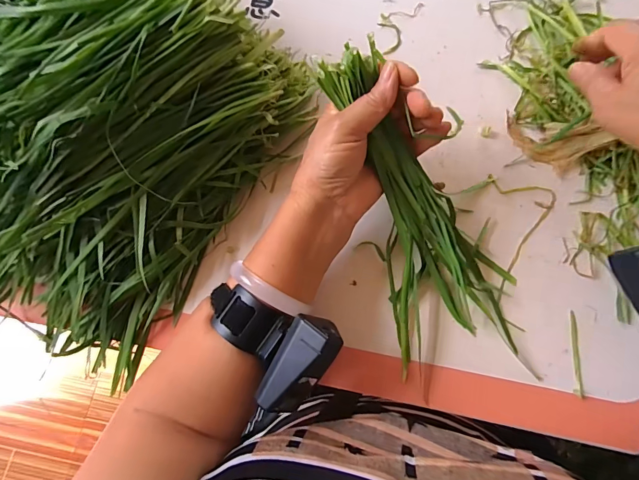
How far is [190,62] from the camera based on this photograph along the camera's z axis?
27.6cm

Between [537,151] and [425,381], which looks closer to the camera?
[425,381]

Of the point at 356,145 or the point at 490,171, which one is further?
the point at 490,171

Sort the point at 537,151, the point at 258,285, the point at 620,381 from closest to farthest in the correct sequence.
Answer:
the point at 258,285 → the point at 620,381 → the point at 537,151

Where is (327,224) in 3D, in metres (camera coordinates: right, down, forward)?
(0.006, -0.012, 0.282)

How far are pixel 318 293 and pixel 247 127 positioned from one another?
0.508 feet

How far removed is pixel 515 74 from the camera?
38.0cm

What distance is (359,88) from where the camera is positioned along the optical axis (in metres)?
0.276

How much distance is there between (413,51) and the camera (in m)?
0.396

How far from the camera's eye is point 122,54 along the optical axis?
260 mm

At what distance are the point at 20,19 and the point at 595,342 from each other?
522mm

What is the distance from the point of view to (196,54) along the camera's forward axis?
0.275m

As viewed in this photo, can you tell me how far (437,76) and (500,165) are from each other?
0.378 ft

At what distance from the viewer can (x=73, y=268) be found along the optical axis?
0.983 ft

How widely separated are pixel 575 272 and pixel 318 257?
23.6 cm

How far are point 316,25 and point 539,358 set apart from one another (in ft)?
1.291

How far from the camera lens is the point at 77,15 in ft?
0.893

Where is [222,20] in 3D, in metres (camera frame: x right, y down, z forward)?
(-0.070, -0.157, 0.268)

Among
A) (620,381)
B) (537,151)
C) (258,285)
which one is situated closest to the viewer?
(258,285)

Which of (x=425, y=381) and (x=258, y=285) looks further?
(x=425, y=381)

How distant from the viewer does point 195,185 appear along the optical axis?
1.026 ft

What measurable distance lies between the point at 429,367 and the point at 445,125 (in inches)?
7.81

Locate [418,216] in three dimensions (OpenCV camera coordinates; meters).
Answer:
(0.080, -0.019, 0.304)
